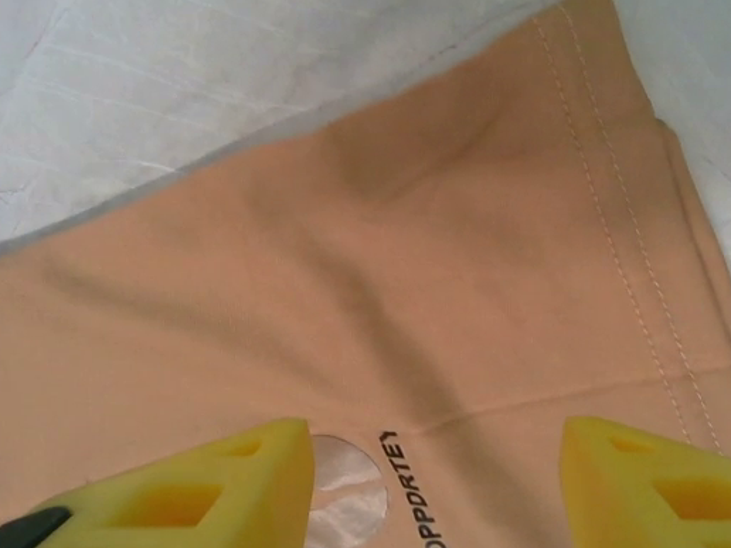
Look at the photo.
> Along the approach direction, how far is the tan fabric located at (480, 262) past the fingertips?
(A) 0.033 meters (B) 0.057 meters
B
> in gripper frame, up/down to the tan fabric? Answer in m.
Up by 0.004 meters
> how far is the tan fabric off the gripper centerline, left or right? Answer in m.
Right by 0.012 meters
